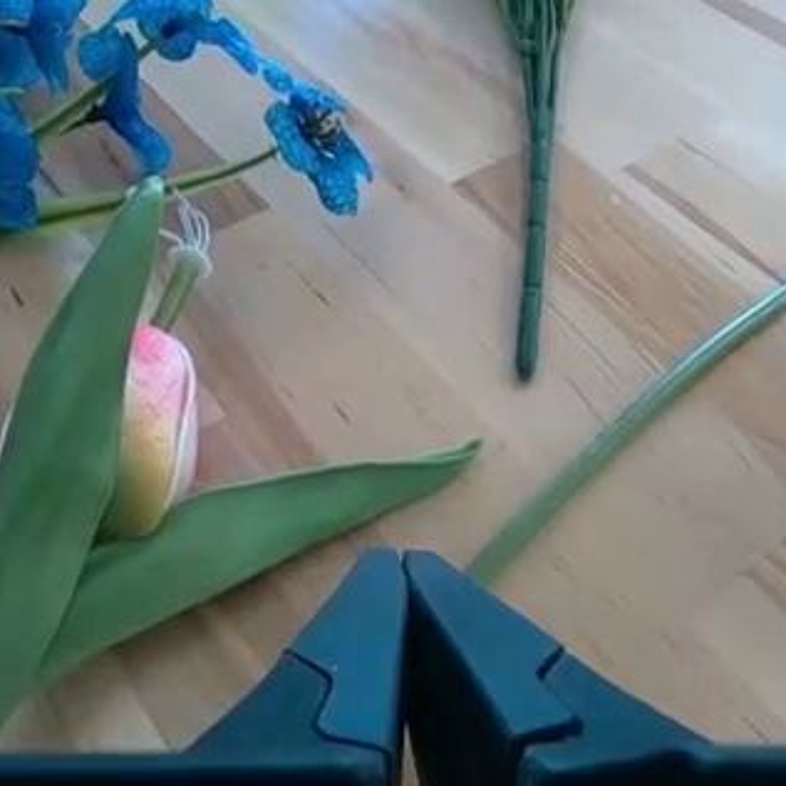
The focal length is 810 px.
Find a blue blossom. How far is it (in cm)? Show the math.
Position in the image: (303, 120)
Opposite edges: (284, 70), (350, 214)
Size in the image = √((350 - 284)² + (214 - 70)²) = 158 px
Real size ≈ 3.3 cm
Depth = focal length · real size / size in the image = 810 · 3.3 / 158 = 16.9 cm
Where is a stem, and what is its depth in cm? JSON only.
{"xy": [519, 531], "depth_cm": 15.6}
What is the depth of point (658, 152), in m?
0.224
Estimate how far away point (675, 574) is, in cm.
15.3
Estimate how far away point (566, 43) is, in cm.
25.4
